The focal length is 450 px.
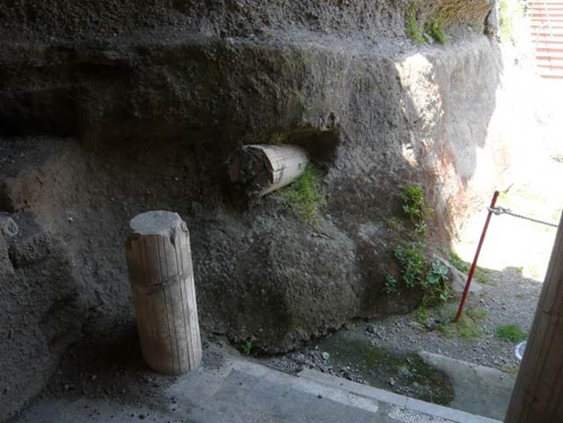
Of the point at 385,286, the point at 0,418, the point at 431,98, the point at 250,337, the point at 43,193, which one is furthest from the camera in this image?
the point at 431,98

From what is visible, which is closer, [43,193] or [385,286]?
[43,193]

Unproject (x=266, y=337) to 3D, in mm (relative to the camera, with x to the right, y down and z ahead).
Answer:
(-114, 983, 3537)

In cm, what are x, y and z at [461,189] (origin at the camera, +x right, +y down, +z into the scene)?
(237, -29, 595)

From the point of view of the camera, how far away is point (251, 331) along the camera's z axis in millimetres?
3486

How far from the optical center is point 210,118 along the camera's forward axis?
3.41m

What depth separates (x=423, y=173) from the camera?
187 inches

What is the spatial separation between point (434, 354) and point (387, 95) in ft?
8.11

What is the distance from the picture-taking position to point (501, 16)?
8453 millimetres

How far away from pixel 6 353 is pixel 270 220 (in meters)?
2.12

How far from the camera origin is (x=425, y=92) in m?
5.00

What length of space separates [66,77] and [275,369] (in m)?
2.46

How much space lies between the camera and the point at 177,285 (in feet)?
8.70

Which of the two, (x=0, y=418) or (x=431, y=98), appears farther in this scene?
(x=431, y=98)

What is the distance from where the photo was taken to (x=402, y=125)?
4.67 meters

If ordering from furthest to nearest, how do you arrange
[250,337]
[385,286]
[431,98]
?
[431,98]
[385,286]
[250,337]

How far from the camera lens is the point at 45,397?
2.66m

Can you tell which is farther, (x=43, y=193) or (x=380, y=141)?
(x=380, y=141)

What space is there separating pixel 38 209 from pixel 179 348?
1257 mm

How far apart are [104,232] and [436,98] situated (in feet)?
12.8

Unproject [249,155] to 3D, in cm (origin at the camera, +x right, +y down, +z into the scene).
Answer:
(-25, -44, 356)

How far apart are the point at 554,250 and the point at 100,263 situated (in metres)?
2.92

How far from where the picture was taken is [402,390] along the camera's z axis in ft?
11.2
